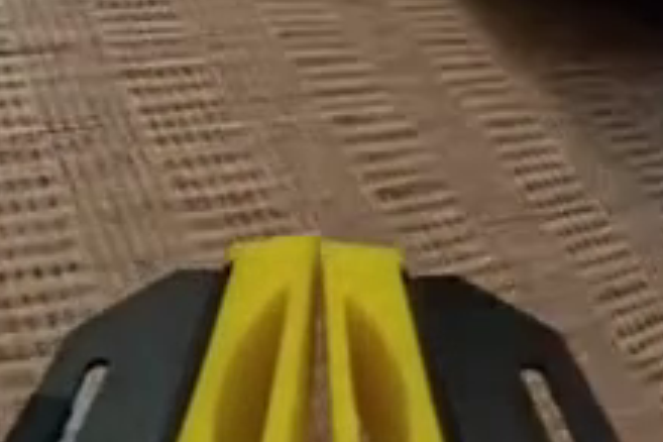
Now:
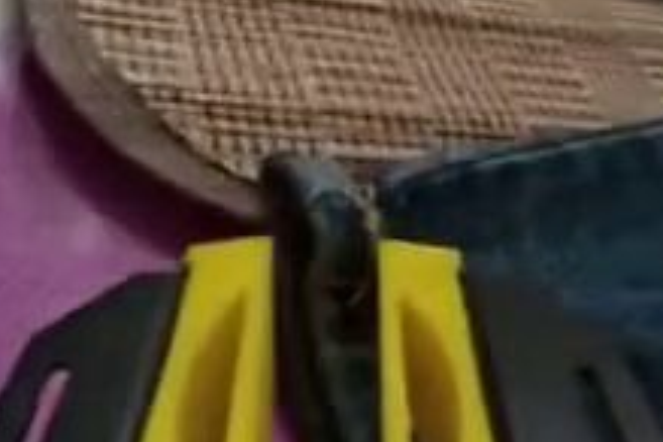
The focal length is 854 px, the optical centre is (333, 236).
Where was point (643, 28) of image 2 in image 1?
out of view
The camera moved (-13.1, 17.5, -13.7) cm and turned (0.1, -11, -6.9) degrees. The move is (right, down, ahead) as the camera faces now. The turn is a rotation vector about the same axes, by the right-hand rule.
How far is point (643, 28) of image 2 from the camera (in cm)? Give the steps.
Match in image 1: out of view, so can't triangulate
Depth ≈ 31.5 cm
